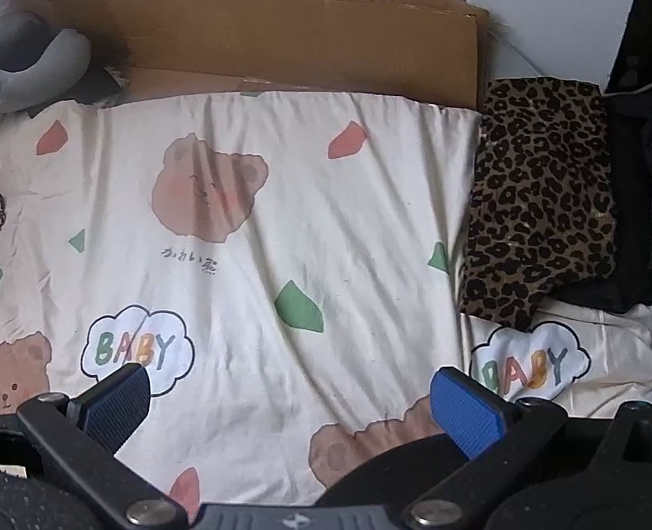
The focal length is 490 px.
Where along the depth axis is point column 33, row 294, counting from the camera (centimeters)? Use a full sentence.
From where the picture was taken, point column 33, row 294 is about 69.7 cm away.
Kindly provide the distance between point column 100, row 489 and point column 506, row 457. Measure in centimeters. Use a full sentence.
The distance of point column 100, row 489 from point column 506, row 457 is about 6.4 cm.
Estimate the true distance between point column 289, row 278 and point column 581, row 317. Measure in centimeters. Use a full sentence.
The direct distance between point column 289, row 278 and point column 581, row 317 works out to 39.2 cm.
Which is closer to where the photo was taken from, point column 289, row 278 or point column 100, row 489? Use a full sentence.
The nearer to the camera, of point column 289, row 278 and point column 100, row 489, is point column 100, row 489.
